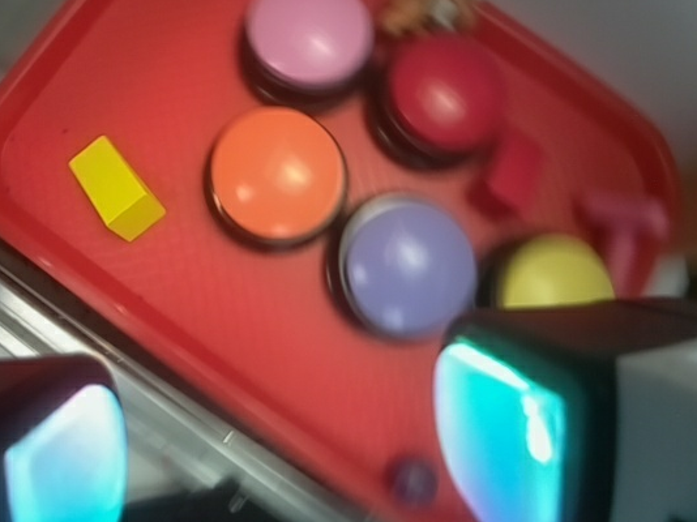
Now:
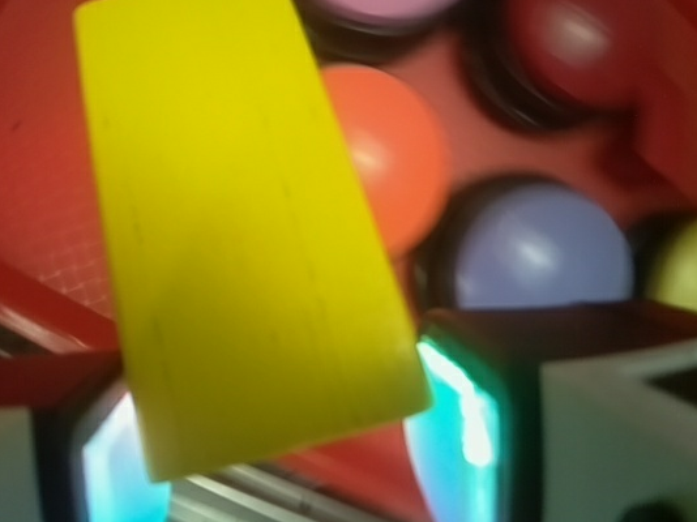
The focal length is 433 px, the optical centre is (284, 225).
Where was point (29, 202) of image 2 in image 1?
[64, 182]
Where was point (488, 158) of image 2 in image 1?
[385, 184]
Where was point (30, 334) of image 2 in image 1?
[47, 270]
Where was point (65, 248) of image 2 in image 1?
[84, 216]
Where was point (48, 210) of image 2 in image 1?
[77, 188]
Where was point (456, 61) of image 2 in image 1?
[366, 118]
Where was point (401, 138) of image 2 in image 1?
[312, 155]
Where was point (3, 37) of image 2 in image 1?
[67, 72]
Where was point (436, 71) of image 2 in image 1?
[352, 122]
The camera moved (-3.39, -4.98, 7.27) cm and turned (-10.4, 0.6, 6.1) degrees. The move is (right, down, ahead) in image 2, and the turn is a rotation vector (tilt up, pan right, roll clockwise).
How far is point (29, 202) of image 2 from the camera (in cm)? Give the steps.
Match in image 1: (64, 182)
Lens distortion: too large to triangulate
Depth ≈ 18.4 cm
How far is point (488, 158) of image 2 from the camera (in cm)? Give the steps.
Match in image 1: (385, 184)
Lens distortion: small
Without the rotation = (385, 184) rotated by (10.4, -0.6, -6.1) degrees = (374, 92)
Shift in x = 374 - 488 = -114 px
Pixels from centre = 374 - 284 = 90 px
Depth = (focal length * move right - pixels from centre * move ahead) / shift = (433 * (-3.39) - 90 * 7.27) / (-114) = (-1467.87 - 654.3) / (-114) = -2122.17 / (-114) = 18.6 cm
